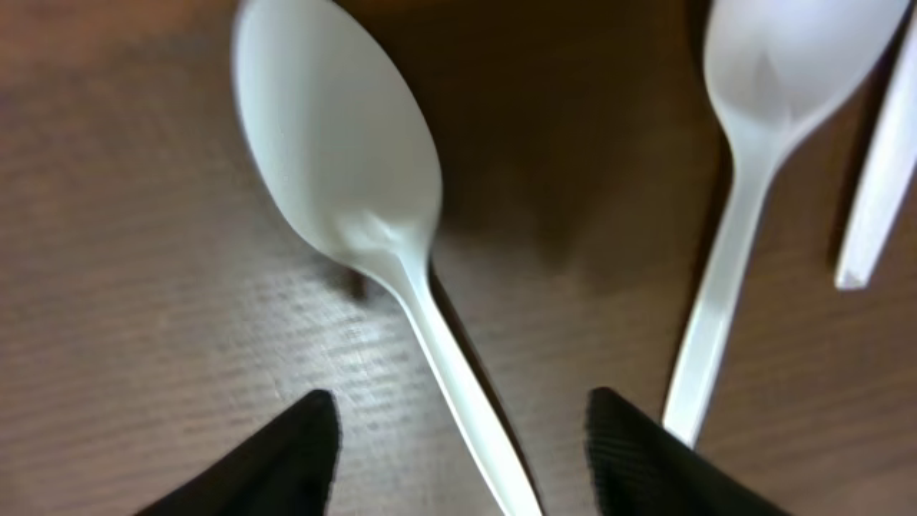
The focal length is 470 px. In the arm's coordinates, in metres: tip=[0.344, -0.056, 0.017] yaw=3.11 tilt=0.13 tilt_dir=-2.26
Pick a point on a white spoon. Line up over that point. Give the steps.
White spoon: at (330, 112)
Where the gripper would land: (445, 349)
Error right in the image: about -0.025 m
Error up in the image: about 0.060 m
Image right, in the arm's axes = (cos(yaw), sin(yaw)) = (cos(3.11), sin(3.11)) = (-1.000, 0.032)
Image up, in the arm's axes = (-sin(yaw), cos(yaw)) = (-0.032, -1.000)
Move = error right * image right + error up * image up = -0.025 * (-1.000, 0.032) + 0.060 * (-0.032, -1.000) = (0.023, -0.061) m
Goal = tip + move = (0.344, -0.056) + (0.023, -0.061) = (0.367, -0.117) m
Distance to move = sqrt(0.023^2 + (-0.061)^2) = 0.065 m
Lined up already (within 0.02 m)? 0.065 >= 0.02, so no
